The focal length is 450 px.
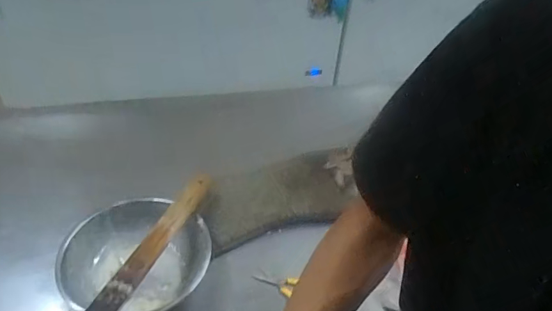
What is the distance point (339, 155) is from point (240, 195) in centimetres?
23.3

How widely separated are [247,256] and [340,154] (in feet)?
0.974

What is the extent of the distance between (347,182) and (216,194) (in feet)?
0.865

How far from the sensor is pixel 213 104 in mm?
1087

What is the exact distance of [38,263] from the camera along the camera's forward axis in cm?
76.5

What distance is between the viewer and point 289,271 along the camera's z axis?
2.533 feet

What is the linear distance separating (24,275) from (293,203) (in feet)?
1.549

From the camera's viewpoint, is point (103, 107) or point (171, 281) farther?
point (103, 107)

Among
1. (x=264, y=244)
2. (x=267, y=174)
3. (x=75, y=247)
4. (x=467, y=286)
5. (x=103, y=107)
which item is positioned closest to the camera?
(x=467, y=286)

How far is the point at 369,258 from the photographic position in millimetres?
449

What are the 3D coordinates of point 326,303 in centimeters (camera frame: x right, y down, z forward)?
(5.0, 14.7, 44.2)

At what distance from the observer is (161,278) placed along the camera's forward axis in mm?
747

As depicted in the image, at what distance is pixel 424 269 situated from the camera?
397 millimetres

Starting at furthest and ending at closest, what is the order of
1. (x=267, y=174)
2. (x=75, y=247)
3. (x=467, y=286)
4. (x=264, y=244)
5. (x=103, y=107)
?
1. (x=103, y=107)
2. (x=267, y=174)
3. (x=264, y=244)
4. (x=75, y=247)
5. (x=467, y=286)

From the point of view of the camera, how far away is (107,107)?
3.576 ft

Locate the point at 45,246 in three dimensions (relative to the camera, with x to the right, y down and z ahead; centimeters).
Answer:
(-40.2, 15.8, 79.4)

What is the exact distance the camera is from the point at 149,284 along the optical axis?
739 mm

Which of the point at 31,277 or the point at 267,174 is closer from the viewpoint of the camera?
the point at 31,277

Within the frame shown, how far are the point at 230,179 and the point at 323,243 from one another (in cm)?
40.7

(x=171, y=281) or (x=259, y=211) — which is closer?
(x=171, y=281)

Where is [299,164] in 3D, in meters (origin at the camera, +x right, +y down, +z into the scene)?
(0.047, 0.019, 0.914)

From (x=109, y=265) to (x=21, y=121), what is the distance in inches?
18.88

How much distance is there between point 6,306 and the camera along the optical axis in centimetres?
71.9
